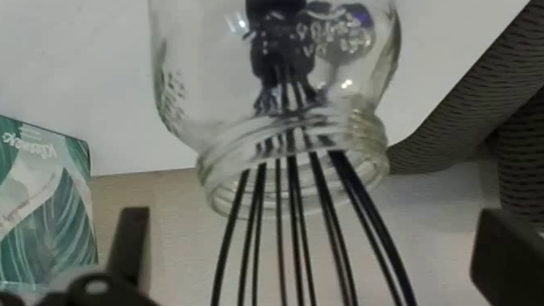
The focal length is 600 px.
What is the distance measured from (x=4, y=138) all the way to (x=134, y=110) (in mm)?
100

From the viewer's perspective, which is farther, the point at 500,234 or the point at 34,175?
the point at 34,175

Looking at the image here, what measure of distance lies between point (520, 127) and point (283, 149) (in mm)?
637

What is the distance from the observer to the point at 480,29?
43.7 cm

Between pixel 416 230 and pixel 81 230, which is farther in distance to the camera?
pixel 416 230

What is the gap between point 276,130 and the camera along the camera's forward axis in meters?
0.180

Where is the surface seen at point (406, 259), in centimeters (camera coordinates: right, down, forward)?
(18.0, 14.5, 83.3)

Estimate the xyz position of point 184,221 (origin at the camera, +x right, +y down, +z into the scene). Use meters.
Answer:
(-0.114, 0.089, 0.771)

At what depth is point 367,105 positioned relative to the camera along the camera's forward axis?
0.193 meters

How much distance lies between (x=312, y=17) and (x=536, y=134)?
62.0 cm

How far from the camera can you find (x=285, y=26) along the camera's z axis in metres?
0.183

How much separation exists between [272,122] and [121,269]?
75 mm

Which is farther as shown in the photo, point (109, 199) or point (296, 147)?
point (109, 199)

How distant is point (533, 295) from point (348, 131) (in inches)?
2.70

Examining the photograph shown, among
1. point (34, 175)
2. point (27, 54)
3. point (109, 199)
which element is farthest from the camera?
point (109, 199)

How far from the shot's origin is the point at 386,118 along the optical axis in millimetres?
547

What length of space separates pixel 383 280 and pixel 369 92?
655mm

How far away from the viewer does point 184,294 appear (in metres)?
0.733

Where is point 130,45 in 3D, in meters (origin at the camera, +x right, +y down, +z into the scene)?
(-0.094, -0.072, 0.389)

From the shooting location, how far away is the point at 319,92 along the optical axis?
184 millimetres

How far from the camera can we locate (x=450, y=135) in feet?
2.424

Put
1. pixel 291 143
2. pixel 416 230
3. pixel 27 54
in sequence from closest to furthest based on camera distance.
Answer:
pixel 291 143 → pixel 27 54 → pixel 416 230

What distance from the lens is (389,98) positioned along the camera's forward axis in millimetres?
511
